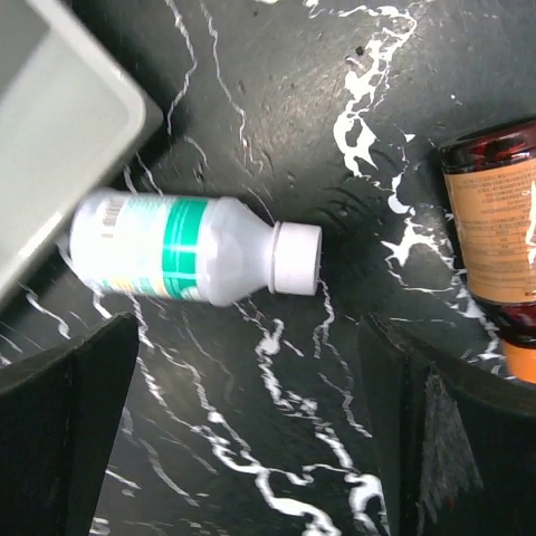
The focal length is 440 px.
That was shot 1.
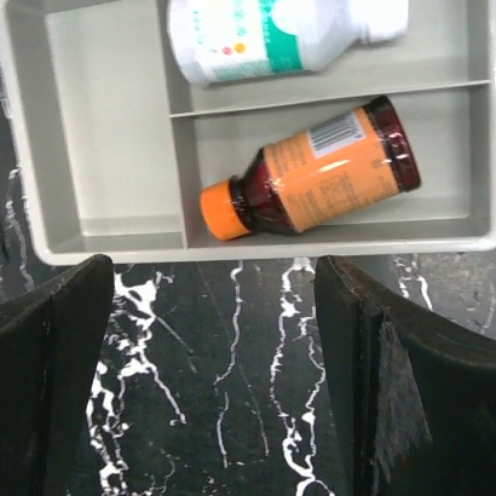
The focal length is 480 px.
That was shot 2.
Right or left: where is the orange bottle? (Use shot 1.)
right
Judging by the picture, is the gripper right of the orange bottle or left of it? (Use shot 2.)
left
